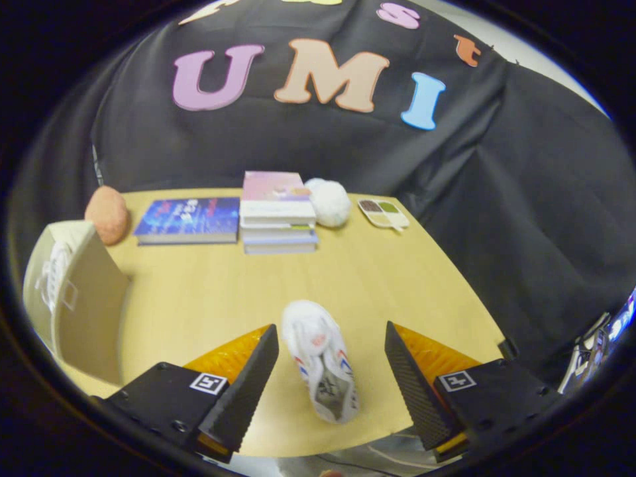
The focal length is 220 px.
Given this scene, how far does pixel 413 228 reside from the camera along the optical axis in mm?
680

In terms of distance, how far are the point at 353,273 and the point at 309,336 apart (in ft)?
0.740

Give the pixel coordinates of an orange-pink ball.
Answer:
[107,213]

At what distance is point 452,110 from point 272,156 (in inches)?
30.91

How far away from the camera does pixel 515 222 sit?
61.0 cm

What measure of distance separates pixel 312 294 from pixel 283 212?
0.655 feet

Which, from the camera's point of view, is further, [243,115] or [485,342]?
[243,115]

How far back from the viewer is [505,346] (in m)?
0.285

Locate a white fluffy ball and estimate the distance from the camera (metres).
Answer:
[329,202], 0.520 metres

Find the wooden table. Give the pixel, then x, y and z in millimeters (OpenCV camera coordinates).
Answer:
[370, 278], at (113, 99, 452)

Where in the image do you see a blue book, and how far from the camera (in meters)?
[190, 220], 0.457 meters

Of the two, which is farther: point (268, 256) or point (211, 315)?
point (268, 256)

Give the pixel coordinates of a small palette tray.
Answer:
(383, 213)

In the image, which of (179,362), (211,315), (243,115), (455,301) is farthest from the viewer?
(243,115)

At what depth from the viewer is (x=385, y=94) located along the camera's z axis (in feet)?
1.973

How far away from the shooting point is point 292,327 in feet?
0.923

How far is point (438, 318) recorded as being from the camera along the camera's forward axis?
0.370 metres

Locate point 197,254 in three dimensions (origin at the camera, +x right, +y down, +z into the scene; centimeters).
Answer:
(-26.7, 3.6, 42.6)

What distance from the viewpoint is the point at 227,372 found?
3.08 inches

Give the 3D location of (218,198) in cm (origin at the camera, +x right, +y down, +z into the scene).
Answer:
(-28.1, -13.0, 55.7)

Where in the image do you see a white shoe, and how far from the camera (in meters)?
(320,358), 0.241 meters

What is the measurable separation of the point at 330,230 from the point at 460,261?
2.429 feet

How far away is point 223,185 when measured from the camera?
749 millimetres
